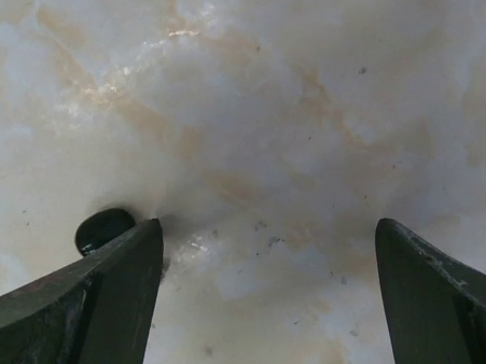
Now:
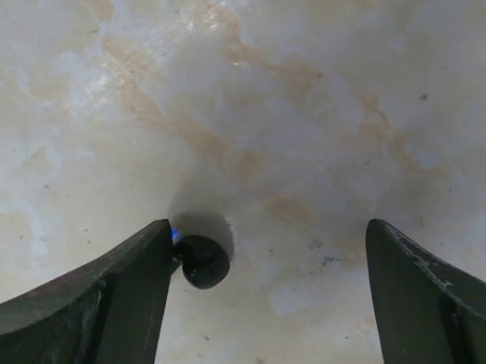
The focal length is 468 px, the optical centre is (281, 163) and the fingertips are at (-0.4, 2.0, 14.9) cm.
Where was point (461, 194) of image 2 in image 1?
[405, 170]
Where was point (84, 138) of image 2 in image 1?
[20, 114]
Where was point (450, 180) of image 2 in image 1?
[393, 156]
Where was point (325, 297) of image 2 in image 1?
[273, 280]
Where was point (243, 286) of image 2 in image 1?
[188, 269]
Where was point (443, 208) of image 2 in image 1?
[387, 185]
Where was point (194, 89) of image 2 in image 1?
[132, 63]
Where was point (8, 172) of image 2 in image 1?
out of view
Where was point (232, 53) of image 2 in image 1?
[169, 25]
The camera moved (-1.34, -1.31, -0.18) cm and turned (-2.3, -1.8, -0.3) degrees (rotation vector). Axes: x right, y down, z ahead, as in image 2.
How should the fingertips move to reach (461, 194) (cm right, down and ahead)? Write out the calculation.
Match in image 1: (405, 170)
Lens distortion: small
Without the rotation = (405, 170) rotated by (2.3, 1.8, 0.3) degrees = (421, 152)
Parallax in y = 152 - 194 = -42 px
Pixels from centre = 152 - 163 = -11 px
Depth = (focal length * move down - pixels from centre * move ahead) / parallax = (468 * (-1.31) - (-11) * (-0.18)) / (-42) = (-613.08 - 1.98) / (-42) = -615.06 / (-42) = 14.6 cm
Right of the camera = (x - centre x) * depth / focal length = (461 - 281) * 14.6 / 468 = 5.6 cm
Down from the camera = (y - centre y) * depth / focal length = (194 - 163) * 14.6 / 468 = 1.0 cm
From the fingertips = (right, down, depth) - fingertips = (5.6, 1.0, 14.6) - (-0.4, 2.0, 14.9) = (6.0, -1.0, -0.3) cm
If I closed now, would that point be between the fingertips? no
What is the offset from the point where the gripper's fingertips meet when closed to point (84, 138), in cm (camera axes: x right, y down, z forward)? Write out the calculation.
Match in image 1: (20, 114)
Lens distortion: small
Without the rotation = (20, 114) rotated by (2.3, 1.8, 0.3) degrees = (38, 95)
Parallax in x = 38 - 84 = -46 px
Pixels from centre = 38 - 281 = -243 px
Depth = (focal length * move right - pixels from centre * move ahead) / parallax = (468 * (-1.34) - (-243) * (-0.18)) / (-46) = (-627.12 - 43.74) / (-46) = -670.86 / (-46) = 14.6 cm
Right of the camera = (x - centre x) * depth / focal length = (84 - 281) * 14.6 / 468 = -6.1 cm
Down from the camera = (y - centre y) * depth / focal length = (138 - 163) * 14.6 / 468 = -0.8 cm
From the fingertips = (right, down, depth) - fingertips = (-6.1, -0.8, 14.6) - (-0.4, 2.0, 14.9) = (-5.7, -2.8, -0.3) cm
If I closed now, would that point be between the fingertips? no
